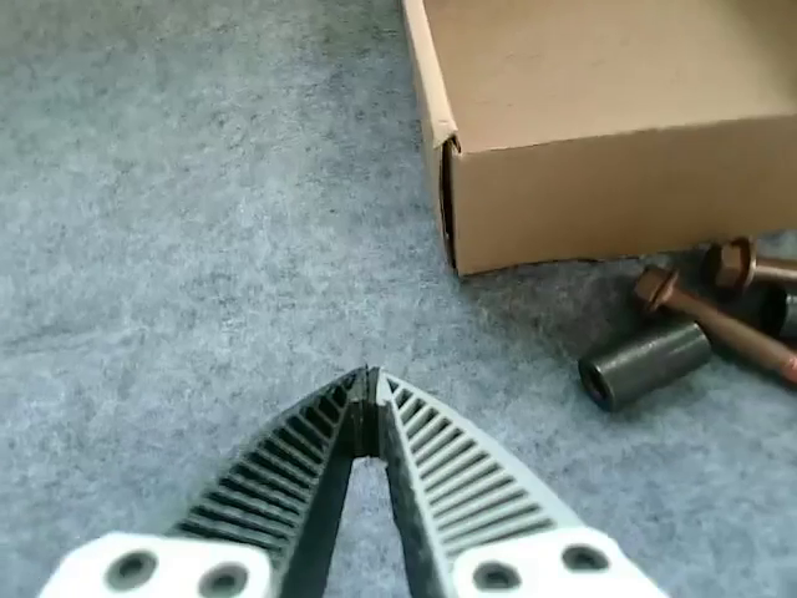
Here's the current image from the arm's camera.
A grasp on the loose black sleeve near (644, 361) requires a jaw opening of about 0.7 in.
Along its longest axis, the loose black sleeve near (644, 361) measures 1.4 in.
In this image, the depth of the loose black sleeve near (644, 361) is roughly 6.3 in.
